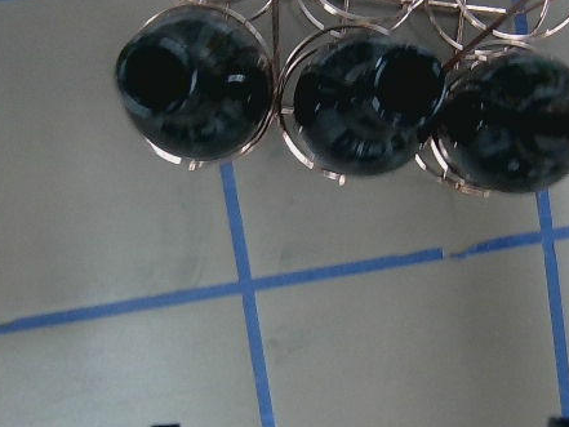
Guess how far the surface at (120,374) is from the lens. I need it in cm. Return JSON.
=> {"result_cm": 46.3}
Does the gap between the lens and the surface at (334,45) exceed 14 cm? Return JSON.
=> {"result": true}
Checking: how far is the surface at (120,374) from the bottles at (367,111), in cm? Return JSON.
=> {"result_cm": 32.7}
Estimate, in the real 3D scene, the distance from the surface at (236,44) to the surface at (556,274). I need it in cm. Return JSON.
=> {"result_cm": 32.3}
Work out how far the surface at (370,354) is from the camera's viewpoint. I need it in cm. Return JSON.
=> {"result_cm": 46.3}
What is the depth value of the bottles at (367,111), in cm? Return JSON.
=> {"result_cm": 22.5}
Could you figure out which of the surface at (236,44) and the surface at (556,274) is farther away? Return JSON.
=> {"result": "surface at (556,274)"}
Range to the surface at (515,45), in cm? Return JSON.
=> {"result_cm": 44.1}
